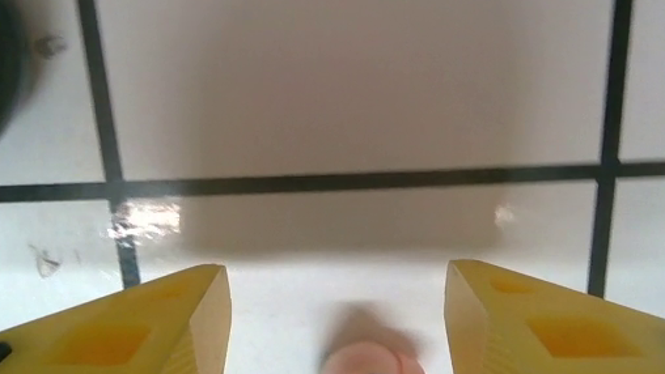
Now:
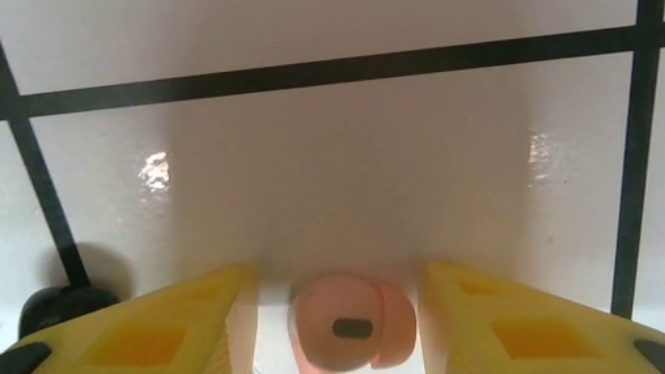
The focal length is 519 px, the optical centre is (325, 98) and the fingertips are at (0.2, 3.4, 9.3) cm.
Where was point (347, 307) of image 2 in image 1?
[374, 367]
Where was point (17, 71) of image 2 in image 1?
[125, 161]
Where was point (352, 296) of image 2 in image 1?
[377, 358]
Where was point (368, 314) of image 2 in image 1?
out of view
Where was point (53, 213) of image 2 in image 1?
[129, 277]
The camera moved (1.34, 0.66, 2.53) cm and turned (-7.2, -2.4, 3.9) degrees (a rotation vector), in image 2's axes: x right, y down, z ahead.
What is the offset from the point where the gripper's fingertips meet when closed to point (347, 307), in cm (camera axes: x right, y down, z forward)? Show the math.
Match in image 1: (374, 367)
Lens distortion: small
Corrected for the turn = (374, 367) rotated by (7.2, 2.4, -3.9) degrees = (408, 286)
Parallax in x = 408 − 347 = 61 px
Pixels from centre = 408 − 325 = 83 px
Depth = (focal length × move right − pixels from centre × move ahead) / parallax = (519 × 1.34 − 83 × 2.53) / 61 = (695.46 − 209.99) / 61 = 485.47 / 61 = 8.0 cm
Right of the camera = (x − centre x) × depth / focal length = (347 − 325) × 8.0 / 519 = 0.3 cm
Down from the camera = (y − centre y) × depth / focal length = (307 − 98) × 8.0 / 519 = 3.2 cm
Offset = (right, down, depth) − fingertips = (0.3, 3.2, 8.0) − (0.2, 3.4, 9.3) = (0.1, -0.2, -1.3) cm
Would closing now pinch that exact spot? yes
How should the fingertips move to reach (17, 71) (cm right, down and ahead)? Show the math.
Match in image 1: (125, 161)
Lens distortion: small
Corrected for the turn = (125, 161) rotated by (7.2, 2.4, -3.9) degrees = (154, 107)
Parallax in x = 154 − 17 = 137 px
Pixels from centre = 154 − 325 = -171 px
Depth = (focal length × move right − pixels from centre × move ahead) / parallax = (519 × 1.34 − (-171) × 2.53) / 137 = (695.46 − (-432.63)) / 137 = 1128.09 / 137 = 8.2 cm
Right of the camera = (x − centre x) × depth / focal length = (17 − 325) × 8.2 / 519 = -4.9 cm
Down from the camera = (y − centre y) × depth / focal length = (71 − 98) × 8.2 / 519 = -0.4 cm
Offset = (right, down, depth) − fingertips = (-4.9, -0.4, 8.2) − (0.2, 3.4, 9.3) = (-5.1, -3.8, -1.1) cm
Would closing now pinch that exact spot? no
